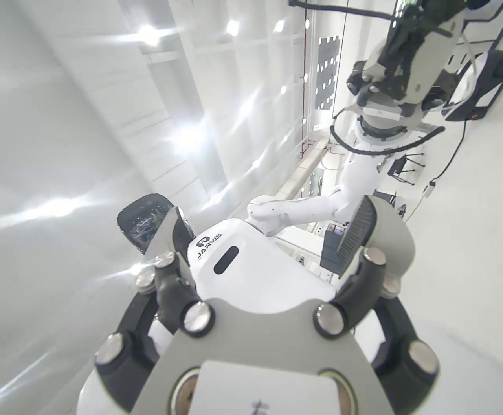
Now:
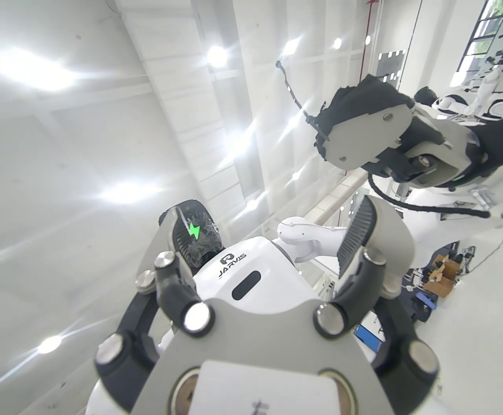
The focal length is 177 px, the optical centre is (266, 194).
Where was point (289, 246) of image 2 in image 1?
[260, 223]
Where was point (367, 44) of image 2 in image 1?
[307, 28]
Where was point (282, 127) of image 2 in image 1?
[236, 115]
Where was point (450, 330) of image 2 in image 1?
hidden
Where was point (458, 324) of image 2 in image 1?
hidden
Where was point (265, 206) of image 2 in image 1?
[230, 198]
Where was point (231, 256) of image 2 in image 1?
[206, 238]
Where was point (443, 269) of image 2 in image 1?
hidden
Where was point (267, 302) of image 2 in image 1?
[248, 269]
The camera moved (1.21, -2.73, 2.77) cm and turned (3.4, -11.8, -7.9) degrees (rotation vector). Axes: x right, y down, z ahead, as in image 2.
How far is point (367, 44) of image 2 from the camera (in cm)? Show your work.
Match in image 1: (307, 28)
Lens distortion: small
Without the rotation = (307, 28) rotated by (-3.4, 11.8, 7.9) degrees = (368, 44)
Shift in x = 368 - 367 = 1 px, too small to triangulate
Depth by eye ~ 637.5 cm
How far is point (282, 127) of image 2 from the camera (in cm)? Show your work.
Match in image 1: (236, 115)
Lens distortion: small
Without the rotation = (236, 115) rotated by (-3.4, 11.8, 7.9) degrees = (283, 127)
Shift in x = 283 - 282 = 1 px, too small to triangulate
Depth by eye ~ 543.7 cm
